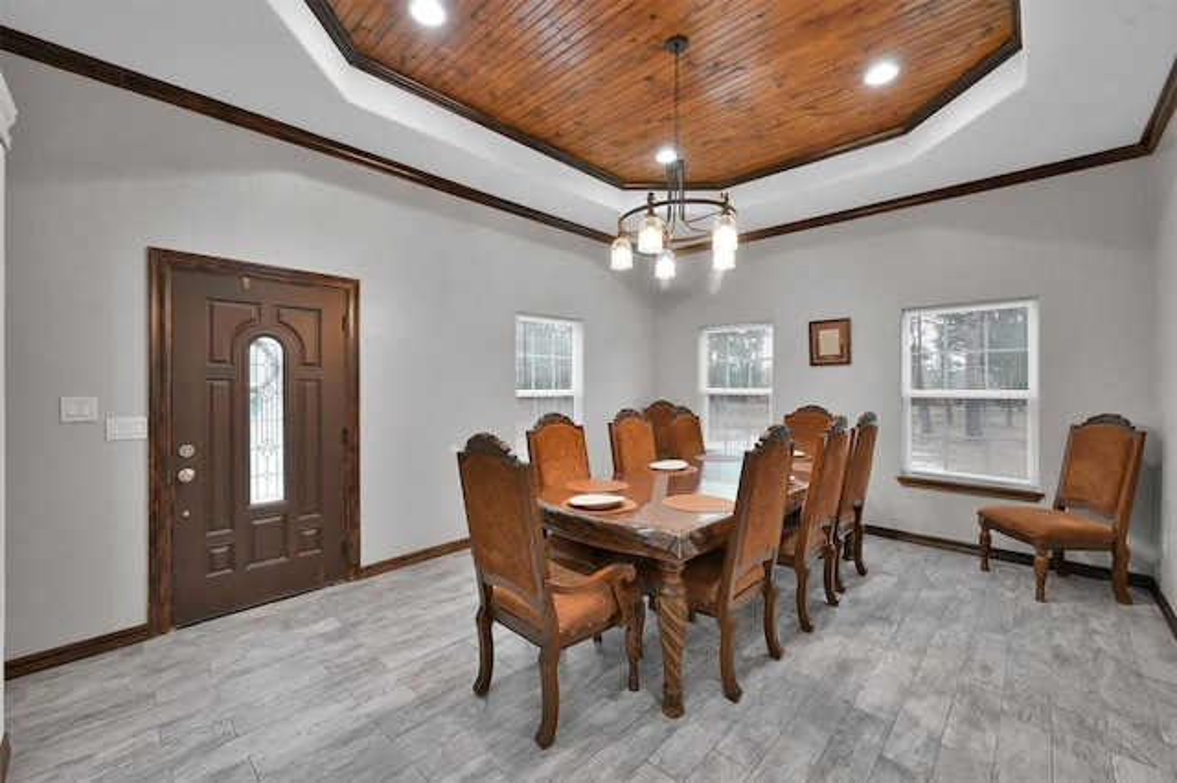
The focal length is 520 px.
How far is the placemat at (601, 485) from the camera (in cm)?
288.7
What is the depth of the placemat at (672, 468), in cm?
335.0
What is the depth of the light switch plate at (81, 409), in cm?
249.4
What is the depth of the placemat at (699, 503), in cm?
245.1
